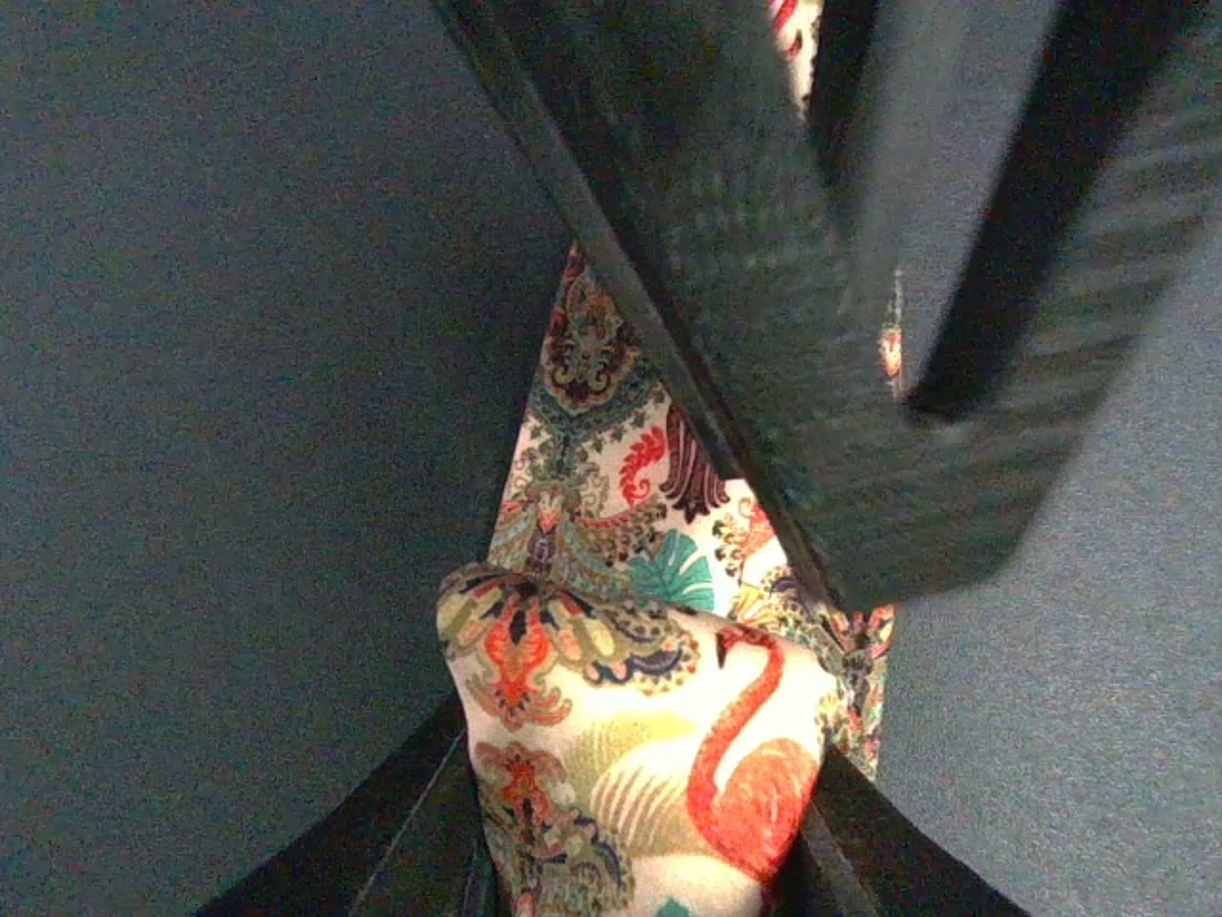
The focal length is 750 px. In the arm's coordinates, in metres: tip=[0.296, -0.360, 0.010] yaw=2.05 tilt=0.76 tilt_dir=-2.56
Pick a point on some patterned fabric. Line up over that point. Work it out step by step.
Patterned fabric: pixel (646, 784)
Going straight down, the gripper lands at: (617, 723)
Gap right in the picture ≈ 0.006 m
Gap up in the picture ≈ -0.004 m
Picture right, in the arm's axes = (cos(yaw), sin(yaw)) = (cos(2.05), sin(2.05)) = (-0.461, 0.887)
Picture up, in the arm's axes = (-sin(yaw), cos(yaw)) = (-0.887, -0.461)
Move = gap right × picture right + gap up × picture up = 0.006 × (-0.461, 0.887) + (-0.004) × (-0.887, -0.461) = (0.001, 0.007) m
Goal = tip + move = (0.296, -0.360) + (0.001, 0.007) = (0.297, -0.353) m
Distance to move = √(0.001² + 0.007²) = 0.007 m
Lined up before moving (within 0.02 m)? 0.007 < 0.02, so yes
